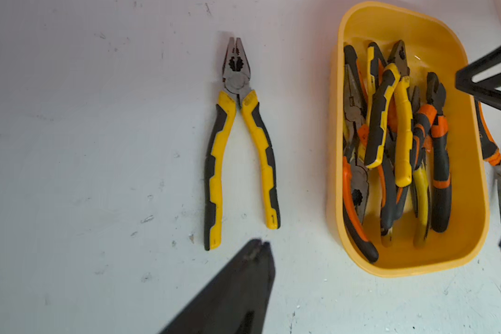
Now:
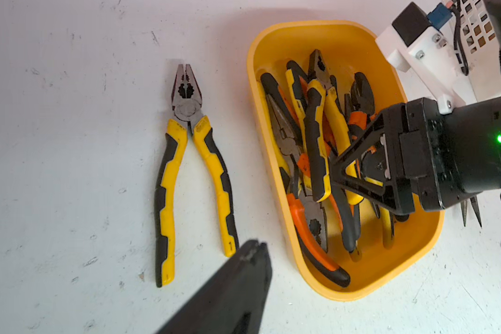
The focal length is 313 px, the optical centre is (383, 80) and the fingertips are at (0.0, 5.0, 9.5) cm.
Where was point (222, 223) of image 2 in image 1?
[265, 195]
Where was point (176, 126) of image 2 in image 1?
[226, 98]
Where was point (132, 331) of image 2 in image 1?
[182, 287]
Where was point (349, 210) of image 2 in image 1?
[394, 191]
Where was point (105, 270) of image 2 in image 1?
[160, 228]
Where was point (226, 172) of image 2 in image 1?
[271, 147]
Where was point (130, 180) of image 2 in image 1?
[183, 146]
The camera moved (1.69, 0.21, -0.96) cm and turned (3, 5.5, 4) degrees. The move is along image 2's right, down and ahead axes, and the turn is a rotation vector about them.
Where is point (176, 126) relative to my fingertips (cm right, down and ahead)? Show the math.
Match in image 1: (226, 98)
Lens distortion: small
Corrected for the turn = (226, 98) rotated by (-3, -5.5, -4) degrees = (188, 129)
Shift in x = 188 - 176 = 12 px
Pixels from centre = 188 - 383 = -195 px
Depth = (focal length * move right - pixels from centre * move ahead) / shift = (313 * 1.69 - (-195) * (-0.96)) / 12 = (528.97 - 187.2) / 12 = 341.77 / 12 = 28.5 cm
Right of the camera ~ -18.9 cm
Down from the camera ~ 3.9 cm
From the fingertips = (right, down, depth) - fingertips = (-18.9, 3.9, 28.5) - (0.0, 5.0, 9.5) = (-18.9, -1.1, 19.0) cm
Would the fingertips close on that exact spot? no
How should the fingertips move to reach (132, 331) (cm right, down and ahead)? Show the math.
Match in image 1: (182, 287)
Lens distortion: small
Corrected for the turn = (182, 287) rotated by (-3, -5.5, -4) degrees = (145, 344)
Shift in x = 145 - 132 = 13 px
Pixels from centre = 145 - 383 = -238 px
Depth = (focal length * move right - pixels from centre * move ahead) / shift = (313 * 1.69 - (-238) * (-0.96)) / 13 = (528.97 - 228.48) / 13 = 300.49 / 13 = 23.1 cm
Right of the camera ~ -18.6 cm
Down from the camera ~ 17.4 cm
From the fingertips = (right, down, depth) - fingertips = (-18.6, 17.4, 23.1) - (0.0, 5.0, 9.5) = (-18.6, 12.4, 13.6) cm
Would the fingertips close on that exact spot? no
